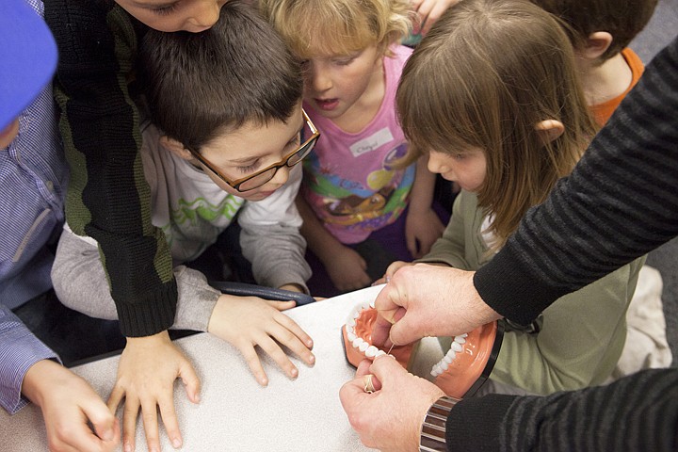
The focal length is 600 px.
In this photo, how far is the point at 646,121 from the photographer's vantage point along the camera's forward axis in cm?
59

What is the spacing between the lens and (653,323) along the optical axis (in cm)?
151

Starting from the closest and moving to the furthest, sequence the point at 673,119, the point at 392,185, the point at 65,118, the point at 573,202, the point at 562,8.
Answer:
the point at 673,119 < the point at 573,202 < the point at 65,118 < the point at 562,8 < the point at 392,185

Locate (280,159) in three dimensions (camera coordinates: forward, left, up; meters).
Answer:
(0.97, 0.09, 0.11)

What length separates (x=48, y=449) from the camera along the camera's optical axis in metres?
0.75

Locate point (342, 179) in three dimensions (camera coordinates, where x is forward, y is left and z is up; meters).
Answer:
(1.31, -0.01, 0.10)

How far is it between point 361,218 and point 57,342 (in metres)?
0.68

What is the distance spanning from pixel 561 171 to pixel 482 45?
23 cm

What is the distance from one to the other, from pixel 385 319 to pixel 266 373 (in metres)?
0.18

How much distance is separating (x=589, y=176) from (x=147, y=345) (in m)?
0.61

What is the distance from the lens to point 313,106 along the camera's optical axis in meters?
1.18

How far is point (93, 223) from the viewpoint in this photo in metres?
0.86

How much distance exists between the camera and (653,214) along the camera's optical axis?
0.61 m

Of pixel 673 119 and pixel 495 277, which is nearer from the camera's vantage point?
pixel 673 119

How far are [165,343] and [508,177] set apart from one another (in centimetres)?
55

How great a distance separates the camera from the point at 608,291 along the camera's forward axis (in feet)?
2.86

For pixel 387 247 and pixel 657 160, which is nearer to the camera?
pixel 657 160

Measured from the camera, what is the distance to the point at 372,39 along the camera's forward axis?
1.06 m

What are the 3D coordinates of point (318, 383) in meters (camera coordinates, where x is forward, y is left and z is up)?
(0.81, 0.03, -0.21)

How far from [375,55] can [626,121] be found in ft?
1.94

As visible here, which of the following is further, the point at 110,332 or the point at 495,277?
the point at 110,332

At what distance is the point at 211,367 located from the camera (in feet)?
2.73

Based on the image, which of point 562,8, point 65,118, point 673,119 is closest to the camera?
point 673,119
